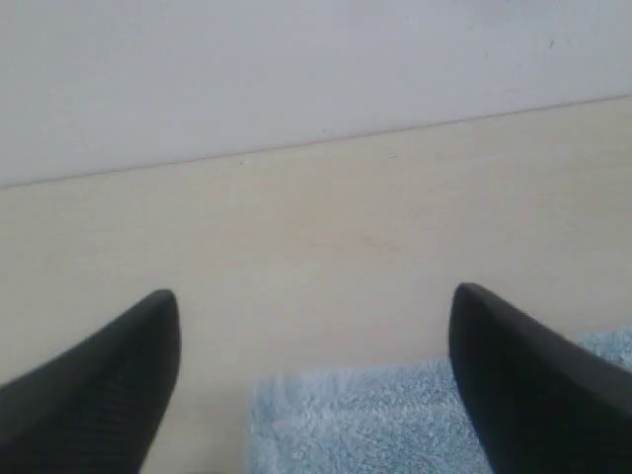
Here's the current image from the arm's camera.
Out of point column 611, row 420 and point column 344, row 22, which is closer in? Point column 611, row 420
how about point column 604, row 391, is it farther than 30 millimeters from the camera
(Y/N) Y
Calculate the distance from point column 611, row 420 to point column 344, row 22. 269 millimeters
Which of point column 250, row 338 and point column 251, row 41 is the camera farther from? Point column 251, row 41
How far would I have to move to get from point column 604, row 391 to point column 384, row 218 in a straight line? 226 millimeters
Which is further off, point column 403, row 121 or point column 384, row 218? Point column 403, row 121
